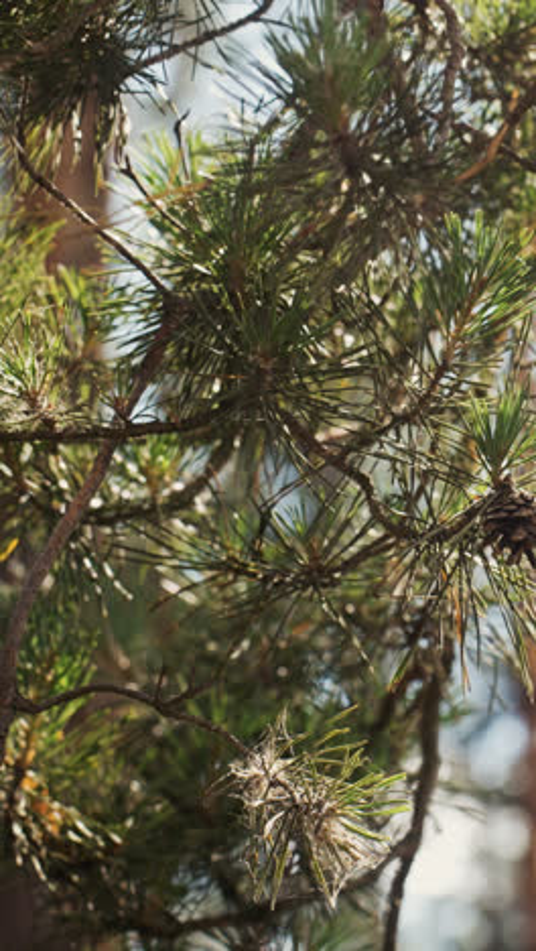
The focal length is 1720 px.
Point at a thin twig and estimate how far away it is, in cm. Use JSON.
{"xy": [130, 695], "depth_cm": 89.5}
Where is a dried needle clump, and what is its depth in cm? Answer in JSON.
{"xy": [311, 811], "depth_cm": 86.2}
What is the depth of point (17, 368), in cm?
92.4
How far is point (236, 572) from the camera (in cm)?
103.3
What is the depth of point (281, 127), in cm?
93.3
